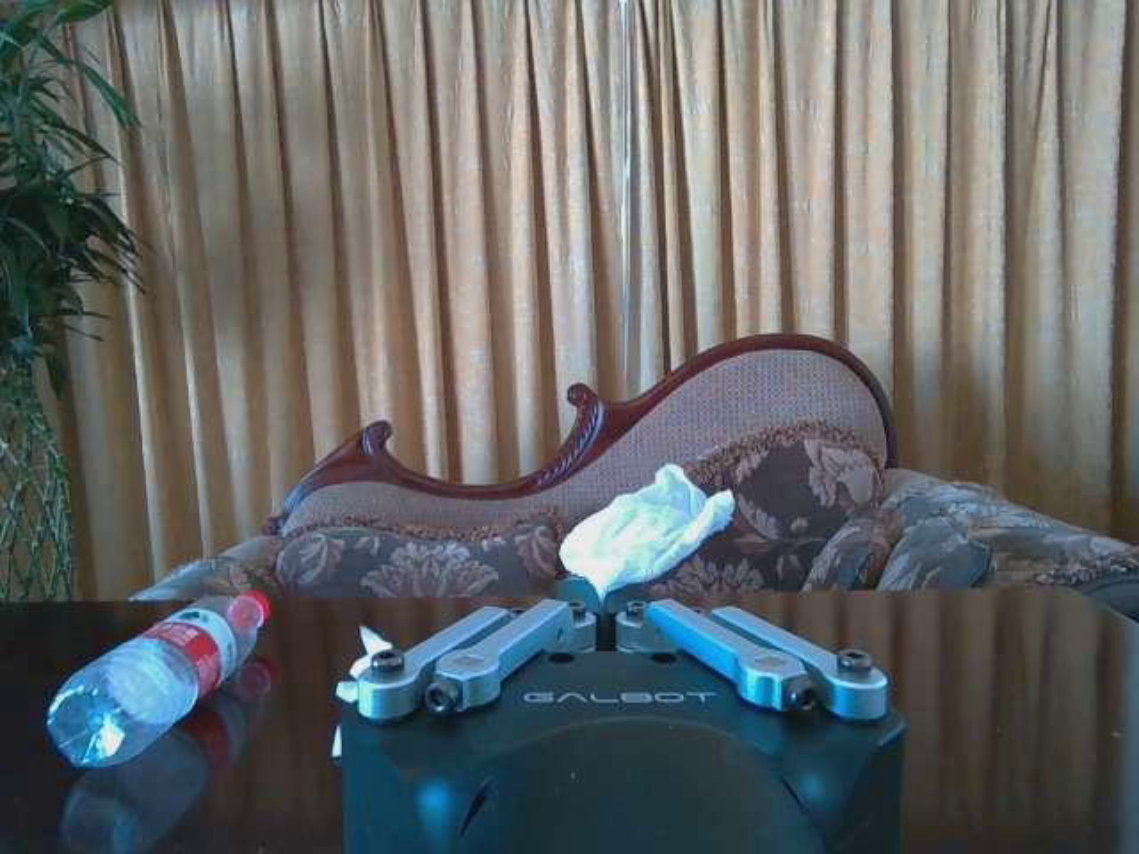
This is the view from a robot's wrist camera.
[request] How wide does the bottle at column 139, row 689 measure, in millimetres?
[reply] I'd put it at 59 millimetres.
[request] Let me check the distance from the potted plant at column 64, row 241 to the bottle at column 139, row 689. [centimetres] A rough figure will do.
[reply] Somewhere around 192 centimetres.
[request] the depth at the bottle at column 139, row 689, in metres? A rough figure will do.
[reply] Depth: 0.43 metres.
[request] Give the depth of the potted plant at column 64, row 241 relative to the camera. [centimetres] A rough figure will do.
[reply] Close to 187 centimetres.
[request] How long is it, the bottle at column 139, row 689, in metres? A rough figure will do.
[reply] I'd put the bottle at column 139, row 689 at 0.19 metres.
